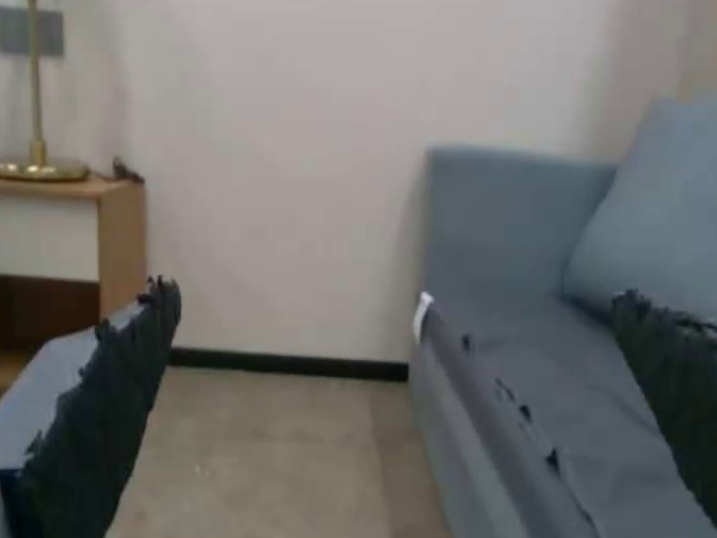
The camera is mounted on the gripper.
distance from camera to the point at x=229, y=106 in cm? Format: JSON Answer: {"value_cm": 153}
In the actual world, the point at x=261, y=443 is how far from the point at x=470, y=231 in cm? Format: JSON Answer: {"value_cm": 71}
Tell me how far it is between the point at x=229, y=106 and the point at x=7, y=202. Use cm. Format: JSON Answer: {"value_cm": 61}
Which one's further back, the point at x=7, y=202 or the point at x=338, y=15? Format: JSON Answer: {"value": "point at x=338, y=15"}
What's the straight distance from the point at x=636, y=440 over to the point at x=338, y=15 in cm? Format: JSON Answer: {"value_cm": 117}
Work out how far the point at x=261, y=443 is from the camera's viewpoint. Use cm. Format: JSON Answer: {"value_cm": 128}
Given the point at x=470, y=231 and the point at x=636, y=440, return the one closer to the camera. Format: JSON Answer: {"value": "point at x=636, y=440"}
